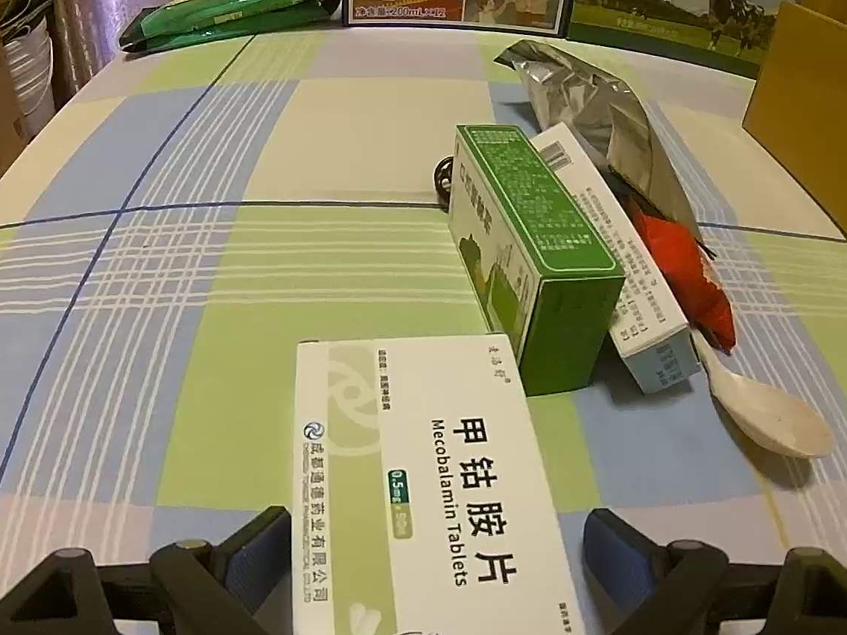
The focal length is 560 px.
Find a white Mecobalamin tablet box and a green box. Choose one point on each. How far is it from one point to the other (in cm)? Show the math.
White Mecobalamin tablet box: at (430, 457), depth ~ 15.4 cm
Green box: at (535, 241), depth ~ 17.4 cm
Gap across the image ~ 7.4 cm
Depth gap = 17.4 - 15.4 = 2.0 cm
Straight-line distance = sqrt(gap across the image**2 + depth gap**2) = sqrt(7.4**2 + 2.0**2) = 7.7 cm
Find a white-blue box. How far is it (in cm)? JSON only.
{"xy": [639, 293], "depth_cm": 18.5}
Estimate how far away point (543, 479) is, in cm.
15.2
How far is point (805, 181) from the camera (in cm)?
34.1
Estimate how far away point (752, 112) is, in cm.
38.3
